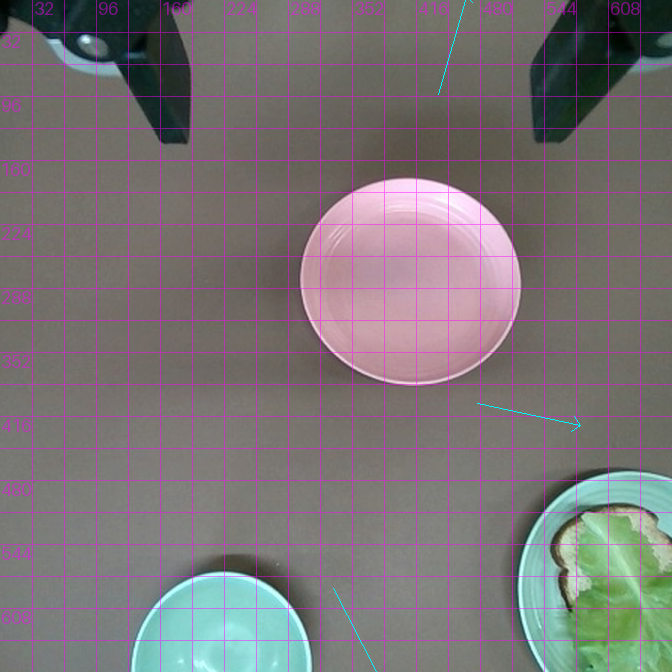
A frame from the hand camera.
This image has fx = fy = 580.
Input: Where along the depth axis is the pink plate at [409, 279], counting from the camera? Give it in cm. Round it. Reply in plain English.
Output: The depth is 55 cm.
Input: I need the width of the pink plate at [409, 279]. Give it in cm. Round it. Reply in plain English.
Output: Just about 20 cm.
